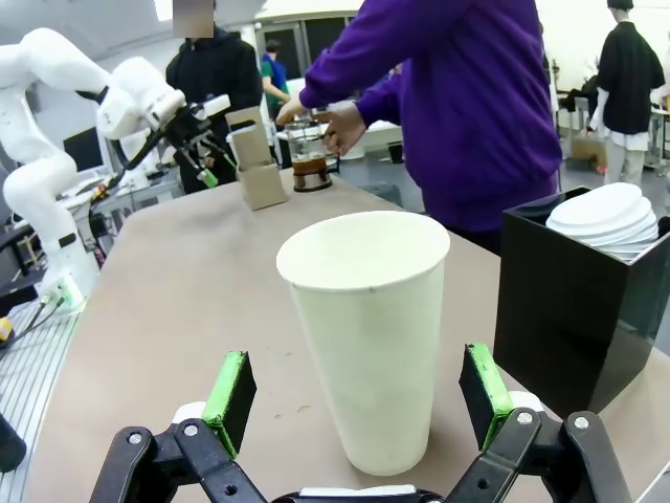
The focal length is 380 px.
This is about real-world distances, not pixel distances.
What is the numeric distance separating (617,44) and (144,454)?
8.520 ft

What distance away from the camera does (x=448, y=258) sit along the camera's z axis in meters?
0.499

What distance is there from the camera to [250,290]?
508 millimetres

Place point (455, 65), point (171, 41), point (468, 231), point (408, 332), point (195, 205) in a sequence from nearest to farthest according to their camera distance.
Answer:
point (408, 332)
point (455, 65)
point (468, 231)
point (195, 205)
point (171, 41)

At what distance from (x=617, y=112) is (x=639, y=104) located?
0.564 feet

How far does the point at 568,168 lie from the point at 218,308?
15.400 ft

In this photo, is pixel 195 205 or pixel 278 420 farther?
pixel 195 205

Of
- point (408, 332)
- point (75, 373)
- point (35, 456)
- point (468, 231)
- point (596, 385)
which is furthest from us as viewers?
point (468, 231)

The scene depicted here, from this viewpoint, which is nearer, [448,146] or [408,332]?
[408,332]

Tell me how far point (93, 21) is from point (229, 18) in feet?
8.471

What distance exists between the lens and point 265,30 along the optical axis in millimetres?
5729

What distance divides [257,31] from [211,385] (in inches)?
268.72

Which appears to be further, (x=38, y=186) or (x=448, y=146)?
(x=38, y=186)

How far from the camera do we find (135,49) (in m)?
5.061

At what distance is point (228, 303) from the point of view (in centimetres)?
48.7

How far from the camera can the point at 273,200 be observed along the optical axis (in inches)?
33.83

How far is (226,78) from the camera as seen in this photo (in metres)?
1.172

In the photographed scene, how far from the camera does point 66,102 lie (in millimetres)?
4912

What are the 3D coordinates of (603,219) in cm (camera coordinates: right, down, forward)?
(17.7, -2.6, 20.6)

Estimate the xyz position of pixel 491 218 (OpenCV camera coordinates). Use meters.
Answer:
(0.289, -0.075, 0.660)

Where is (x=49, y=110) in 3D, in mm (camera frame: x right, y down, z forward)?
(-4823, -2524, 4826)

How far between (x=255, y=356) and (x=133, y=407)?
139 mm

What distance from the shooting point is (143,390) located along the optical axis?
1.139 feet
